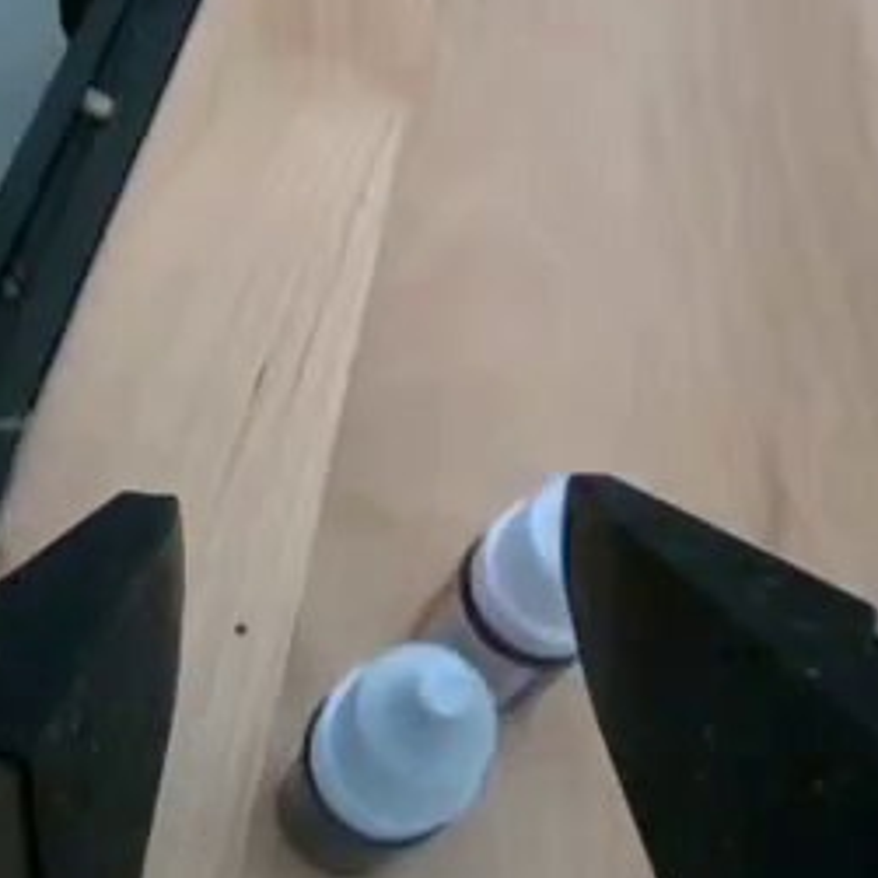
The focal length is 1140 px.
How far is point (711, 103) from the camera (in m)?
0.230
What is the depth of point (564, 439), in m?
0.180
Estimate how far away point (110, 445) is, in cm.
16.8
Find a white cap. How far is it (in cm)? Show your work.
Pixel: (522, 603)
Opposite edges: (517, 507), (526, 651)
Size in pixels = sqrt((526 - 517)**2 + (651 - 507)**2) = 144 px
Actual size ~ 1.6 cm
Distance from the camera = focal length * actual size / size in pixels = 1140 * 1.6 / 144 = 12.7 cm
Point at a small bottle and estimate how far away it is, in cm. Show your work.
Pixel: (397, 743)
Opposite edges: (336, 690), (435, 830)
Size in pixels = sqrt((435 - 336)**2 + (830 - 690)**2) = 171 px
Actual size ~ 1.6 cm
Distance from the camera = focal length * actual size / size in pixels = 1140 * 1.6 / 171 = 10.7 cm
